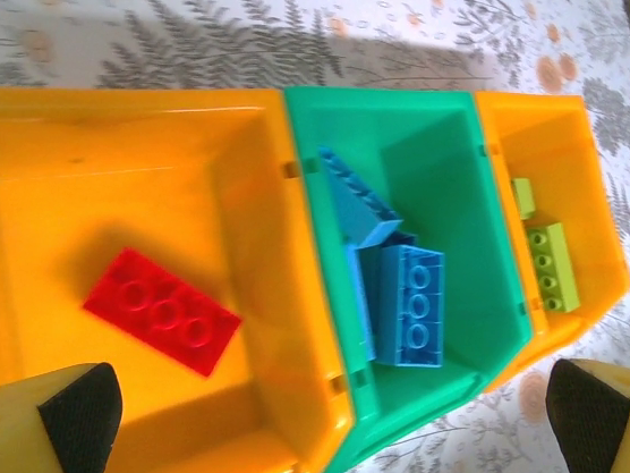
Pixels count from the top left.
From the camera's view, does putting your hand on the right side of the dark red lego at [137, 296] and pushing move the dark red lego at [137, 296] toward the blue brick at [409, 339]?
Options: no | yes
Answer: no
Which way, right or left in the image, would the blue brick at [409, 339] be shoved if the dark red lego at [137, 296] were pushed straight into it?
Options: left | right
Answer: right
